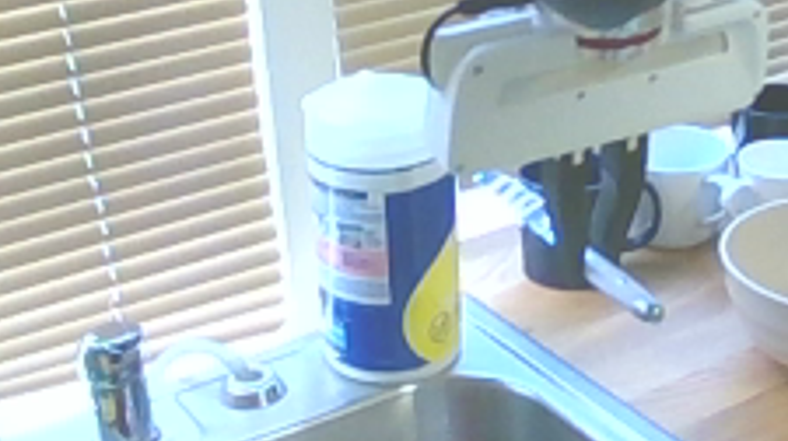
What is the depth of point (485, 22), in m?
0.70
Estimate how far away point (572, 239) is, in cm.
80.0
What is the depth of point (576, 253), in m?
0.80
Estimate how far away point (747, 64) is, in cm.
76.8
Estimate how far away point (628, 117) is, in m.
0.75
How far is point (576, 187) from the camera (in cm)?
77.0
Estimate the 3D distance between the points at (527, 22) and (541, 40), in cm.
1.3
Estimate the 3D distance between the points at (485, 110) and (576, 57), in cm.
5.7
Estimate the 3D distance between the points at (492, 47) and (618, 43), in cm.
6.7
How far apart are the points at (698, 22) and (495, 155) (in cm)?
12.9
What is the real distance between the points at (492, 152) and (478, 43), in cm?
6.3
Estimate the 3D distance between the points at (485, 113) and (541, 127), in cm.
3.7
